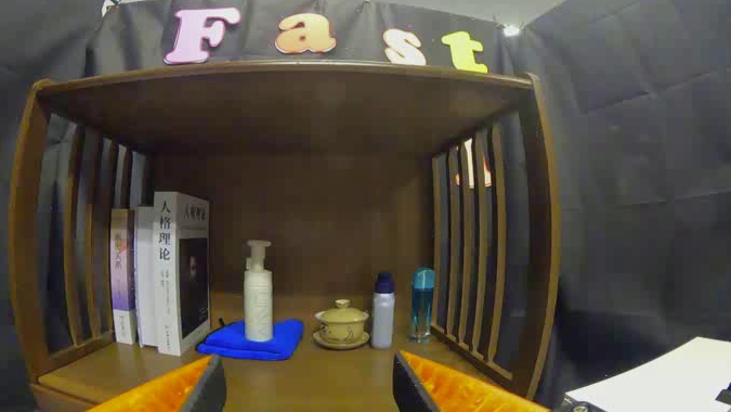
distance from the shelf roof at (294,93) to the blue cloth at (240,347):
392 millimeters
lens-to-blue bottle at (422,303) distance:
561 millimeters
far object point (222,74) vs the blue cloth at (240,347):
the blue cloth at (240,347)
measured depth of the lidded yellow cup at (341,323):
502 millimeters
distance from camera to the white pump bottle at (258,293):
495 millimeters
